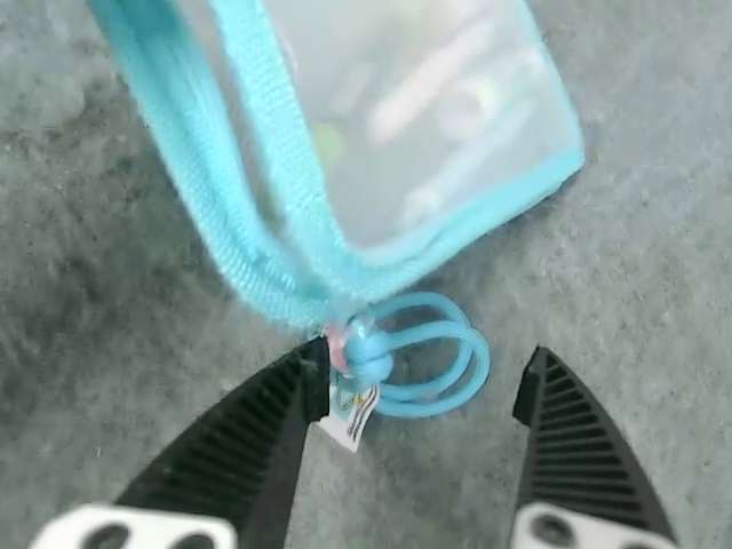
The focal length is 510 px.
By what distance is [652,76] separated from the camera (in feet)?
0.963

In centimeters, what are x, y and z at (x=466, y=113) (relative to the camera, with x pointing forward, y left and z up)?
(23.3, -4.0, 7.3)

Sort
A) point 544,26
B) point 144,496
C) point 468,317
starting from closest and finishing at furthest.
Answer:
point 144,496 < point 468,317 < point 544,26

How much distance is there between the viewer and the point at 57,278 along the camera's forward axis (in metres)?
0.186

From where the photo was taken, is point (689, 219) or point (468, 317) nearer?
point (468, 317)

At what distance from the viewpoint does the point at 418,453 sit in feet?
0.697

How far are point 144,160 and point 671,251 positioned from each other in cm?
25.9

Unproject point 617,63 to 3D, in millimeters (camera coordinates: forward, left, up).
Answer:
(287, -132, 117)

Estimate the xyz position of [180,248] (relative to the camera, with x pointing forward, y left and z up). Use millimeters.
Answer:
(199, 77, 10)

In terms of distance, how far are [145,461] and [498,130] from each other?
199mm

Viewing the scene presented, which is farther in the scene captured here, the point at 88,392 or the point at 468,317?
the point at 468,317

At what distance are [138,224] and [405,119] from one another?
0.115 m

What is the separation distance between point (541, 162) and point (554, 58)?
0.070 meters

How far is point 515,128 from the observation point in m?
0.243

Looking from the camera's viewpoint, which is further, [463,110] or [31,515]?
[463,110]

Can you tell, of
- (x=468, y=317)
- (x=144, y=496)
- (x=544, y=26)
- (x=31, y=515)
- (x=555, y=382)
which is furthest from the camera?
(x=544, y=26)

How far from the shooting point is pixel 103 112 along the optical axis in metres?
0.201

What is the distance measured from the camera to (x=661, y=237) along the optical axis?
0.274 meters

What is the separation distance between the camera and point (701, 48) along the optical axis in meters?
0.310

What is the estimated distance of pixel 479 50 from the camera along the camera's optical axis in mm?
243

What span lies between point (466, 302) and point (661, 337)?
0.109 meters

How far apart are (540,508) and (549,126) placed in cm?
21.5

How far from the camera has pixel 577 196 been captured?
0.864ft
